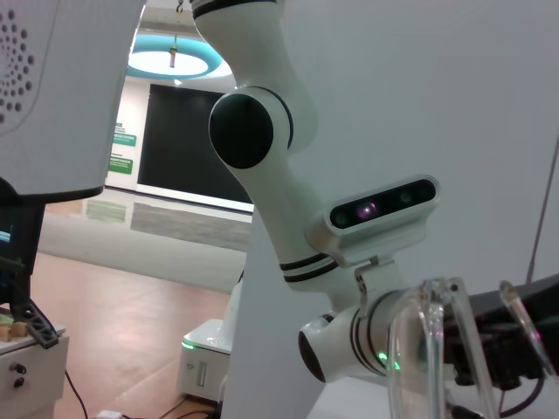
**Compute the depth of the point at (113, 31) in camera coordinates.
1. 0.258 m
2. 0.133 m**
1.

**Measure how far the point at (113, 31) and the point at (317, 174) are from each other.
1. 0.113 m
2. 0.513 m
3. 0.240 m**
2.

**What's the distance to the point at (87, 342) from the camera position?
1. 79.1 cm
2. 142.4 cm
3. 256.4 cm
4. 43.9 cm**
3.

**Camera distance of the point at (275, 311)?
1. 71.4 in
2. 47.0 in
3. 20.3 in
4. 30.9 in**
4.

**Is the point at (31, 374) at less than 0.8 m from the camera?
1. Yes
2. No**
2.

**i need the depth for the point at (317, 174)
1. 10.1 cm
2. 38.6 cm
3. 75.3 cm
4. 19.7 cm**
3.

